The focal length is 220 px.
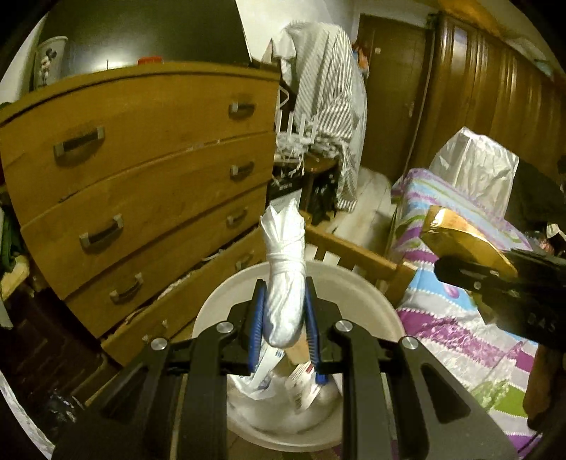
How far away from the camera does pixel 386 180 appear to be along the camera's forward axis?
227.9 cm

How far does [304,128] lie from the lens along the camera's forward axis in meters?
1.125

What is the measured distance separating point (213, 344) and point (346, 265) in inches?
13.96

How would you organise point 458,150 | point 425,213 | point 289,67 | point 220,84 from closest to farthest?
point 220,84, point 425,213, point 289,67, point 458,150

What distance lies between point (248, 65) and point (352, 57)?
1.129 m

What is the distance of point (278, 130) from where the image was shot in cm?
114.5

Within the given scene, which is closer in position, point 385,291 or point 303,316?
point 303,316

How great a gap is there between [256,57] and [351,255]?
47.03 inches

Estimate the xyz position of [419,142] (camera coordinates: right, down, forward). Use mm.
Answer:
(1322, -913, 1700)

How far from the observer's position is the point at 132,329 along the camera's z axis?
454mm

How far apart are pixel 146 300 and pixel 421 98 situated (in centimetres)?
289.1

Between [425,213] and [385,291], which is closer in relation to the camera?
[385,291]

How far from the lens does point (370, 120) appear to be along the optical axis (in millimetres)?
2195

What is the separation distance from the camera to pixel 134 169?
34.3cm

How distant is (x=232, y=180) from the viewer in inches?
24.72

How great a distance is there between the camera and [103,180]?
29.0 centimetres

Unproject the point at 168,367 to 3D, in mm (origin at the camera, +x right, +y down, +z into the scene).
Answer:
(-40, 45, 56)

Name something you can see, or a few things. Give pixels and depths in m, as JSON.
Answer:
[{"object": "rolled white mask", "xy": [284, 283], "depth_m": 0.100}, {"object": "white bin", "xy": [357, 283], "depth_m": 0.290}, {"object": "wooden dresser", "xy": [141, 170], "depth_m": 0.358}]
